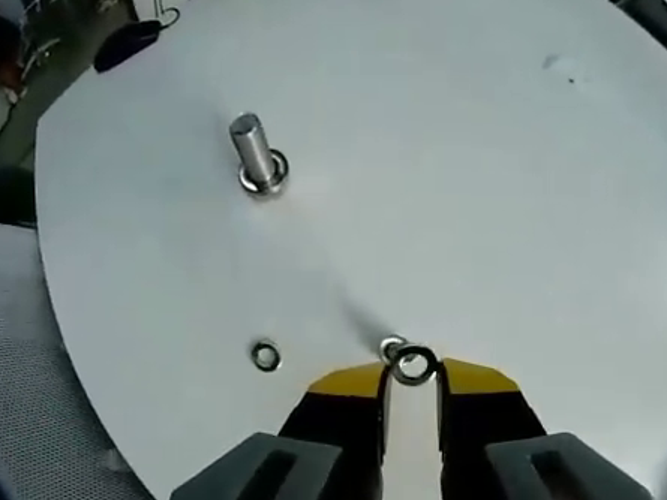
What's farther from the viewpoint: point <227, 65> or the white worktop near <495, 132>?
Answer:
Point <227, 65>
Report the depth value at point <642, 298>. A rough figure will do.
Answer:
18 cm
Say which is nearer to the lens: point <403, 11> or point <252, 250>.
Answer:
Point <252, 250>
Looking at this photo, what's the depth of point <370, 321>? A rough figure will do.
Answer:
19 cm
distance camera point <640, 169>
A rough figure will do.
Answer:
22 cm
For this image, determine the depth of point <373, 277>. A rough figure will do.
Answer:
20 cm
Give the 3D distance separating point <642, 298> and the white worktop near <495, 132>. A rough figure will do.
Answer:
21 cm
